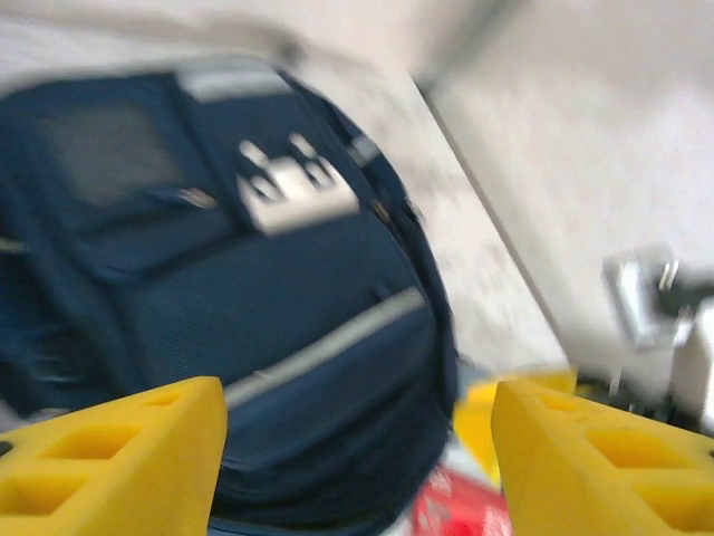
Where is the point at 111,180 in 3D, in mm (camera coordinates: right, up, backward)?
(-190, 66, -336)

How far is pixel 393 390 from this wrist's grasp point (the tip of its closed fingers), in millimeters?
278

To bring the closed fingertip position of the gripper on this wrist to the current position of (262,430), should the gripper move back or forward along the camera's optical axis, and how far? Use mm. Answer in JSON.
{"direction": "forward", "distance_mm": 207}

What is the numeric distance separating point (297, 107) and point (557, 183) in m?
0.410

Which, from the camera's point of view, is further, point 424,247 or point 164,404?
point 424,247

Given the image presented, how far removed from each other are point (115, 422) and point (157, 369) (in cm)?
24.2

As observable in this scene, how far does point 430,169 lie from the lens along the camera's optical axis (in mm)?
669

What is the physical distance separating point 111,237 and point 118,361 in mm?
90

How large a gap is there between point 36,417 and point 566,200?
0.660m

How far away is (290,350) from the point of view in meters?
0.338

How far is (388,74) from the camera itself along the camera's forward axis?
730 millimetres

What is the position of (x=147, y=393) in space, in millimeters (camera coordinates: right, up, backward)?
(-39, -24, -82)

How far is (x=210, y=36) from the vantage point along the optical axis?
52.7cm

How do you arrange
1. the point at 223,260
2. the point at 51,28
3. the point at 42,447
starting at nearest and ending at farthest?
the point at 42,447, the point at 223,260, the point at 51,28

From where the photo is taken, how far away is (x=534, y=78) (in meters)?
0.647

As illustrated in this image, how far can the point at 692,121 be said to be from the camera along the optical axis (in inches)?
19.94

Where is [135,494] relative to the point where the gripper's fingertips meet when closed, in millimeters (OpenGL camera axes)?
(-31, -2, 35)

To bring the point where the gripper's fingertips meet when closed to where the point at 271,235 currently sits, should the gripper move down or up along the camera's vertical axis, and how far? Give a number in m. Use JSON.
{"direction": "up", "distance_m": 0.056}

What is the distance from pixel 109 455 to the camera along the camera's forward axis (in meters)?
0.074

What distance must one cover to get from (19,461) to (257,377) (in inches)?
10.32

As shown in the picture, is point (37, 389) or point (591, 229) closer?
point (37, 389)

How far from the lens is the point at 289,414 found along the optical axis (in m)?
0.313

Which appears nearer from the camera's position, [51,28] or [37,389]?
[37,389]

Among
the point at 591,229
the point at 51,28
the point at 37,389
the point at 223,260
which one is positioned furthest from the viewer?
the point at 591,229

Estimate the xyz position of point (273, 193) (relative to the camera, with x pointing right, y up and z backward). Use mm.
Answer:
(-74, 65, -396)

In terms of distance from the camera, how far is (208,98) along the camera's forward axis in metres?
0.415

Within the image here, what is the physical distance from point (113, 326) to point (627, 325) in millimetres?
306
